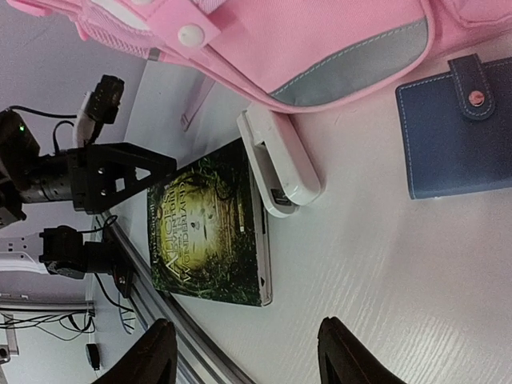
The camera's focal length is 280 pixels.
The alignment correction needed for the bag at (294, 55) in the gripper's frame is 0.022 m to the right and 0.094 m up.
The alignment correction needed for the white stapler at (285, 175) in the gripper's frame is 0.023 m to the right and 0.011 m up.
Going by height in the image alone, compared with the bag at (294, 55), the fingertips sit lower.
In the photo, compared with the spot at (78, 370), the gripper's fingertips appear higher.
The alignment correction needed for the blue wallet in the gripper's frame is 0.117 m to the right and 0.074 m up.
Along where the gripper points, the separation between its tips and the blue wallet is 0.070 m.
